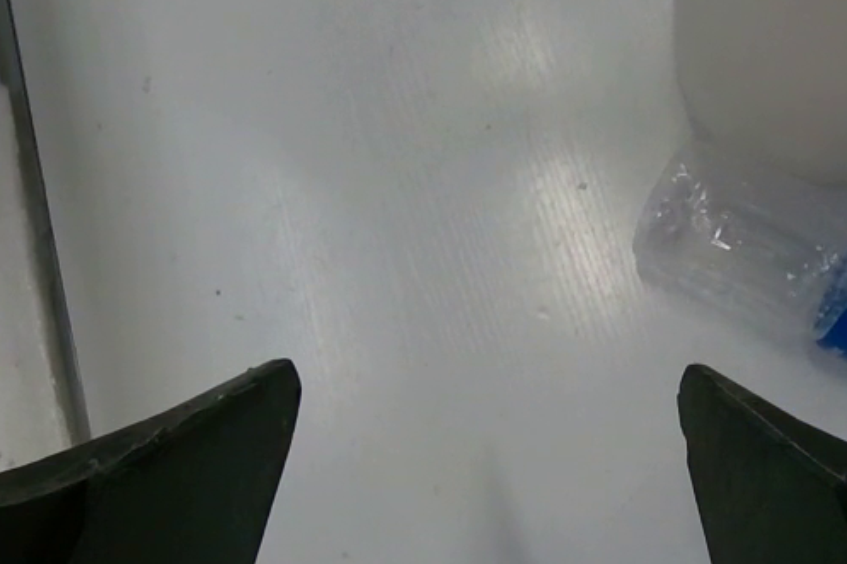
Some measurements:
> To open up the sideways distance to the bottle at pixel (771, 247), should the arm shift left or right as seen by the wrist camera?
A. right
B. left
B
> Was the camera aimed too far right to have the bottle at pixel (771, 247) centred?
A. yes
B. no
B
